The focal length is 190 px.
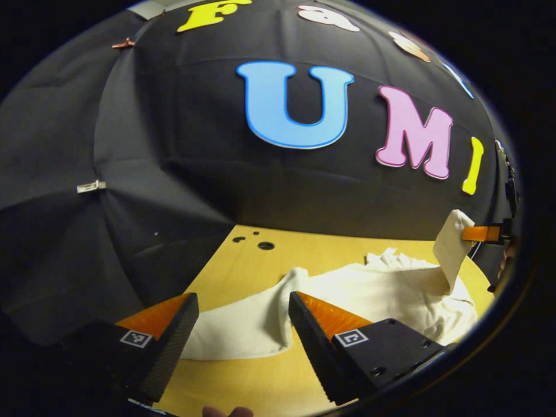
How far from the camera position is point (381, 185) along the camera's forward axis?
553 millimetres

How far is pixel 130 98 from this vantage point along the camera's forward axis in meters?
0.37

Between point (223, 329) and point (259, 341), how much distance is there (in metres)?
0.07

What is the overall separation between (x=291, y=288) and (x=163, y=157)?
0.60m

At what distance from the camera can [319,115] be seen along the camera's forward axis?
1.511ft

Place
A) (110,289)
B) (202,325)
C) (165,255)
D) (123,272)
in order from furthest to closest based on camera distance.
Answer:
1. (165,255)
2. (123,272)
3. (110,289)
4. (202,325)

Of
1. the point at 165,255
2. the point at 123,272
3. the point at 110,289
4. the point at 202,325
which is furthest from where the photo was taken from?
the point at 165,255

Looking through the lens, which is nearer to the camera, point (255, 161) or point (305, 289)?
point (305, 289)

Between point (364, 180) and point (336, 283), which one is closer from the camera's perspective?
point (336, 283)

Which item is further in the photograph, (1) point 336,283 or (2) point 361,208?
(2) point 361,208

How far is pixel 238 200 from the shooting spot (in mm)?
633

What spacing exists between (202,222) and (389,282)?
66.1cm

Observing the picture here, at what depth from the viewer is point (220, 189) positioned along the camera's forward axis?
60.8 centimetres

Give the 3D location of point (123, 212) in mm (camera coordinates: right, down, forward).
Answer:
(-499, 11, 453)

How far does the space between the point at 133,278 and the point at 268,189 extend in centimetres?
60.1

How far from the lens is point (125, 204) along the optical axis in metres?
0.46

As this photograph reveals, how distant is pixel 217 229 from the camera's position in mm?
680

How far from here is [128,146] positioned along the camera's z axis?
0.43m

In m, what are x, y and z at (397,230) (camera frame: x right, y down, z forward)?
(0.493, 0.095, 0.636)

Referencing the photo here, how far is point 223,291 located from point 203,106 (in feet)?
1.90

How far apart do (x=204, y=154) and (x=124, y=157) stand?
0.28m

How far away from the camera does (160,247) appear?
556mm

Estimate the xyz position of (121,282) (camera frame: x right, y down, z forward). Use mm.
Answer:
(-509, 290, 406)
